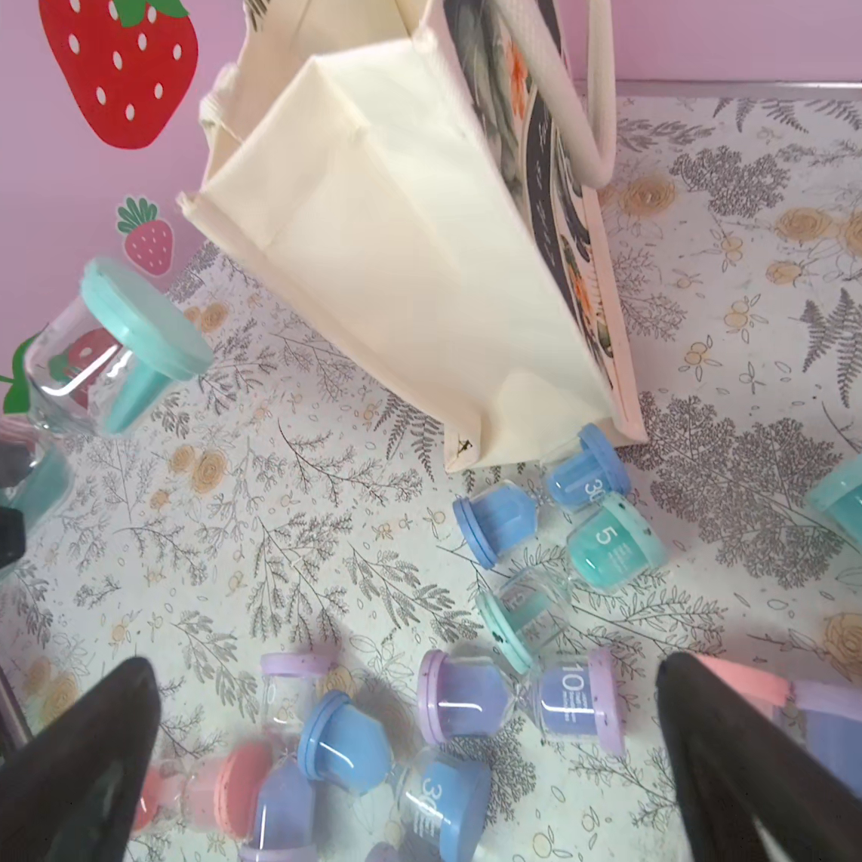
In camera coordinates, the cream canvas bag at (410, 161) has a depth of 19.1 cm.
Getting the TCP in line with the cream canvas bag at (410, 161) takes 0.1 cm to the right and 7.7 cm up.
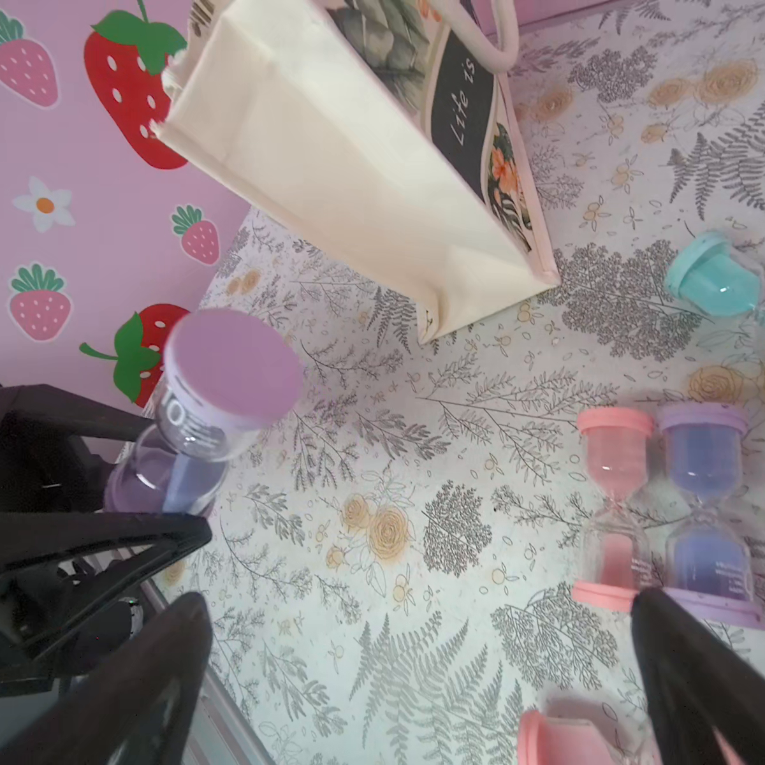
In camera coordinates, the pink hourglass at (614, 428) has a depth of 25.5 cm.
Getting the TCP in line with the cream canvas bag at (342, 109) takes 4.4 cm to the left and 10.4 cm up.
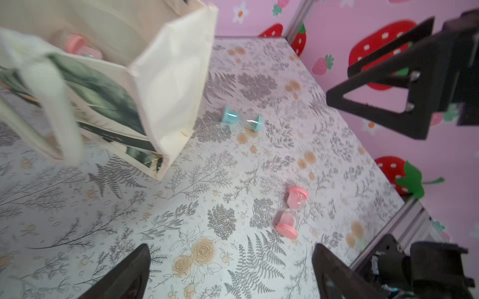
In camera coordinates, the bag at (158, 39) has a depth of 12.9 cm.
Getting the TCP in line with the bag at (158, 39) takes 5.8 cm to the left and 10.4 cm up.
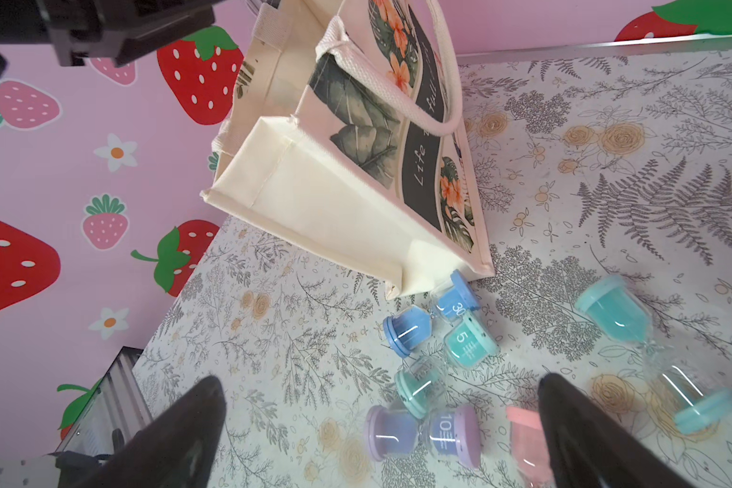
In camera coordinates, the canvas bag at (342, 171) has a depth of 20.8 cm.
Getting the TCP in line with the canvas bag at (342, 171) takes 2.6 cm to the left and 1.8 cm up.
